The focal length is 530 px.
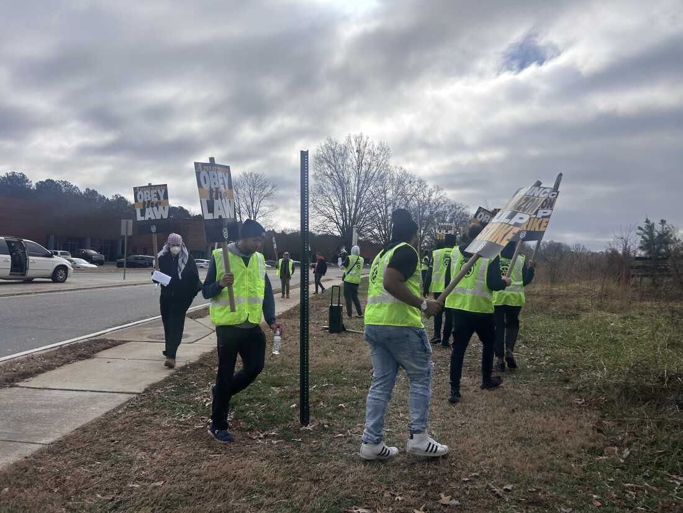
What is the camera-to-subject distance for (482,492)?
360 cm

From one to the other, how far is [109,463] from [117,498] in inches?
24.2

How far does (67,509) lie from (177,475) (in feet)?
2.37

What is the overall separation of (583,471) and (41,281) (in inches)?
962

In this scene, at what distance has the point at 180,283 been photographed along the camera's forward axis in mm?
7332

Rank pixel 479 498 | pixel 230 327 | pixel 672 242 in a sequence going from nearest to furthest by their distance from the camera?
pixel 479 498 < pixel 230 327 < pixel 672 242

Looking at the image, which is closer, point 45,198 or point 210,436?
point 210,436

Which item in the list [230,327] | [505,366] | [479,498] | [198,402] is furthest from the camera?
[505,366]

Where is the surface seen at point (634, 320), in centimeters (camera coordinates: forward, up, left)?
(1006, -122, -558)

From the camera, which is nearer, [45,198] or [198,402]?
[198,402]

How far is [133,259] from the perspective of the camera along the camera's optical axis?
5112cm

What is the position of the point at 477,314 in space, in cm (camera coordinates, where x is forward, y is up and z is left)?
(578, -63, -148)

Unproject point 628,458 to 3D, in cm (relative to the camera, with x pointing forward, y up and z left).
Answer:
(407, -156, -221)

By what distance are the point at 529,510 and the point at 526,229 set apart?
362 cm

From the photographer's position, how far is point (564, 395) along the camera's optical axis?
229 inches

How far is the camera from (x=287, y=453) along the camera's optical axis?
427 cm

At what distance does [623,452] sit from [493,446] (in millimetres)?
995

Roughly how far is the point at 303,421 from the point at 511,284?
3.59m

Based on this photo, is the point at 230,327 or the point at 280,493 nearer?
the point at 280,493

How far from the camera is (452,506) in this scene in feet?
11.2

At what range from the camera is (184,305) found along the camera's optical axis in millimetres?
7371

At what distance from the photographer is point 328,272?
57344mm

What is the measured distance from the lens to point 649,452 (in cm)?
413
